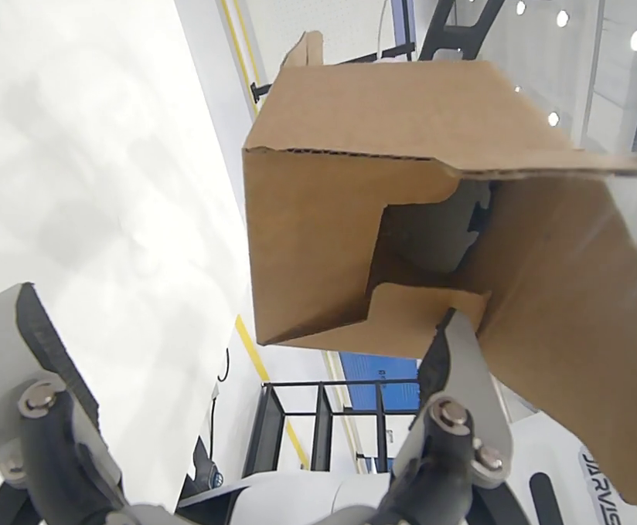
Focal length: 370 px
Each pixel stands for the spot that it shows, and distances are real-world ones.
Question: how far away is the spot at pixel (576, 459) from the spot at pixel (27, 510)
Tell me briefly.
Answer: My estimate is 48.2 centimetres.

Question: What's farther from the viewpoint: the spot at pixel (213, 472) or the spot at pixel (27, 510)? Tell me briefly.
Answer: The spot at pixel (213, 472) is more distant.

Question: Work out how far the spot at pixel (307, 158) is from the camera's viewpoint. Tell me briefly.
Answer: Roughly 9.4 centimetres.

